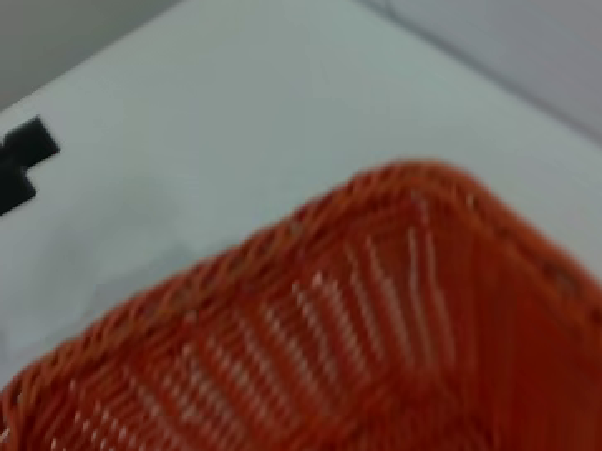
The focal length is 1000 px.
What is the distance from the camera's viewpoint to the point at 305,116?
0.627 meters

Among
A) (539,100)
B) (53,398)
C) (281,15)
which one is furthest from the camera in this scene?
(281,15)

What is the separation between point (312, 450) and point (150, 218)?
0.233 metres

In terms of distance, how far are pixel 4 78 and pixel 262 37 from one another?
27.4 cm

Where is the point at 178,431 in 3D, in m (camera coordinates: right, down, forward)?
(-0.049, 0.083, 0.412)

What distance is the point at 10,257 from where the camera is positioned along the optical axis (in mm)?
643

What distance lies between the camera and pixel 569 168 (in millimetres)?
512

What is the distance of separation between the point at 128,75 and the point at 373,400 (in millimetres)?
411

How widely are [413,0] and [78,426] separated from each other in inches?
13.14

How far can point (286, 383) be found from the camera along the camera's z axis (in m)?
0.421

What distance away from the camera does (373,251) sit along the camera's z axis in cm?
40.2

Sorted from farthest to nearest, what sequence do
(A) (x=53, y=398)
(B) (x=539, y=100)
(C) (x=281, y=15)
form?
(C) (x=281, y=15) > (B) (x=539, y=100) > (A) (x=53, y=398)

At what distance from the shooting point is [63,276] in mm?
607

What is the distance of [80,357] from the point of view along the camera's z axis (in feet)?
1.243

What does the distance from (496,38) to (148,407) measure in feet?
0.885

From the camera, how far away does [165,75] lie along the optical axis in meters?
0.734

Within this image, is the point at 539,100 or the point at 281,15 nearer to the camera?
the point at 539,100

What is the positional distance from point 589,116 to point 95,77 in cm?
41.4

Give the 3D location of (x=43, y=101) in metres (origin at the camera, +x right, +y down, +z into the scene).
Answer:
(-0.199, -0.096, 0.779)

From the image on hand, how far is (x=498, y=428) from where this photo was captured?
398 millimetres

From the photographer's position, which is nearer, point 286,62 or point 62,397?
point 62,397

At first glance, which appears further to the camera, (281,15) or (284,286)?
(281,15)

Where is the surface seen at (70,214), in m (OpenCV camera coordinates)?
(-0.148, -0.007, 0.651)
